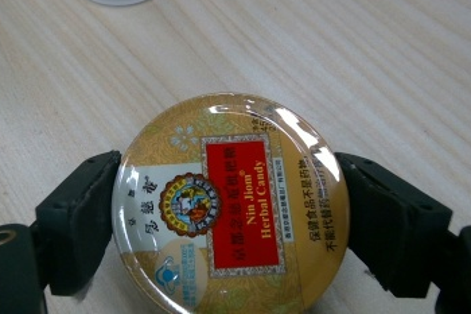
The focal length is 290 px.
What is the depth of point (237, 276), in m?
0.071
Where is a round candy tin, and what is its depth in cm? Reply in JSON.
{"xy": [230, 202], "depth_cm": 7.5}
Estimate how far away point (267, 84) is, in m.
0.120
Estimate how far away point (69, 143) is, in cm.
11.5
